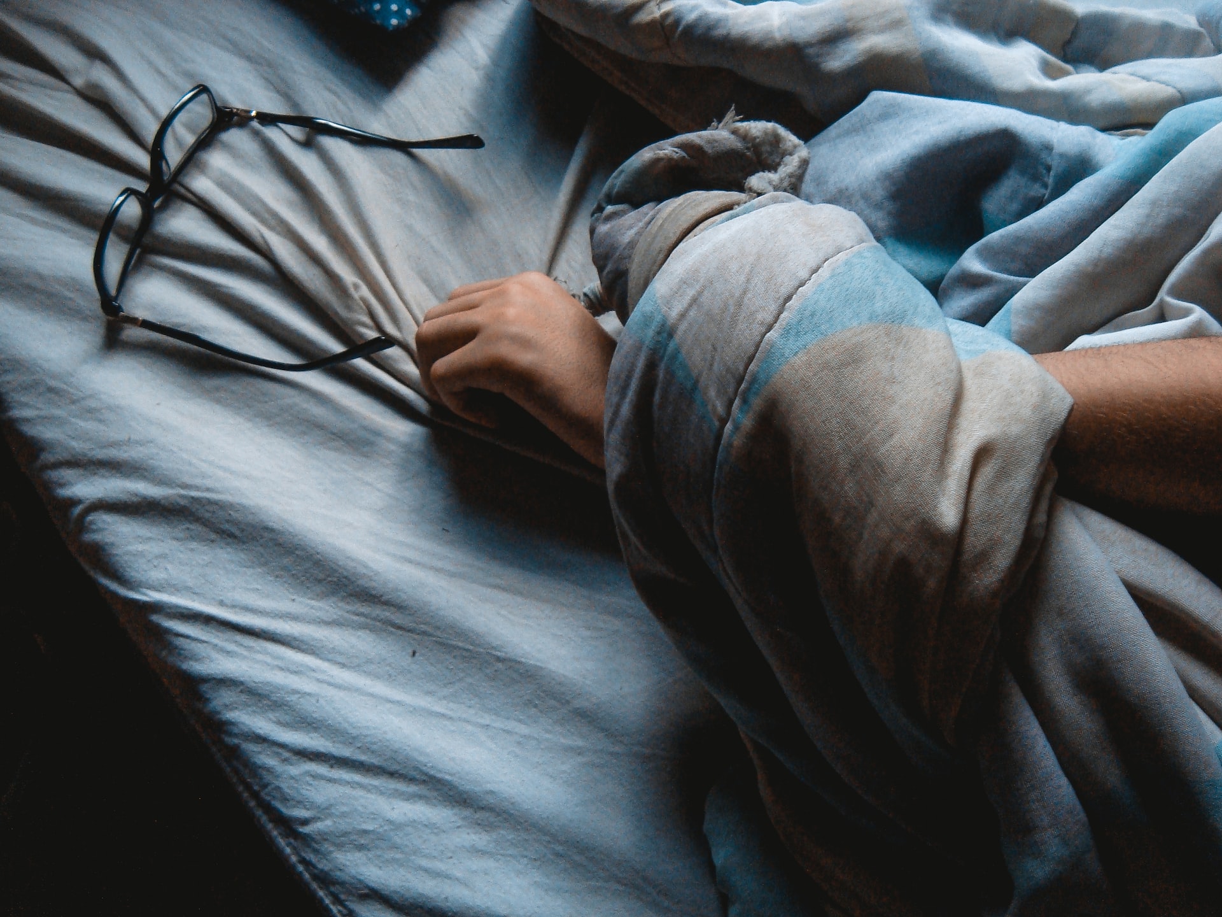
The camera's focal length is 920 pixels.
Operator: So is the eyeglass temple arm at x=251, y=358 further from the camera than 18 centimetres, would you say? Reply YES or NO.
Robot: YES.
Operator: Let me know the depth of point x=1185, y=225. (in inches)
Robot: 12.4
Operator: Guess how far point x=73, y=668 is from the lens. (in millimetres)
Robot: 569
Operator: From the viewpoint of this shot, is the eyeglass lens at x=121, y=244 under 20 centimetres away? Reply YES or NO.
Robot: NO.
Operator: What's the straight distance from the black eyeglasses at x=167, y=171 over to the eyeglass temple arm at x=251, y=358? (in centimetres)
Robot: 10.1
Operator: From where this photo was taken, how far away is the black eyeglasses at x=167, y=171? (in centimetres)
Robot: 41.7
